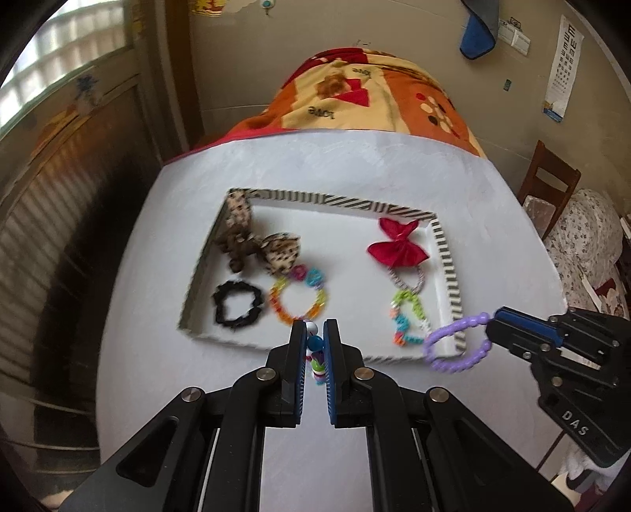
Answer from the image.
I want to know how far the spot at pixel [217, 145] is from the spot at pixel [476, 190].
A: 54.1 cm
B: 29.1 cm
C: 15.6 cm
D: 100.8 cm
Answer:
A: 54.1 cm
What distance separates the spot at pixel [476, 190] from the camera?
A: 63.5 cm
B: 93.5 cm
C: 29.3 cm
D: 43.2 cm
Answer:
D: 43.2 cm
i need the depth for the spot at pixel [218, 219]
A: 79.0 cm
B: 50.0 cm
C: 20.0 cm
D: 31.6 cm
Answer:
D: 31.6 cm
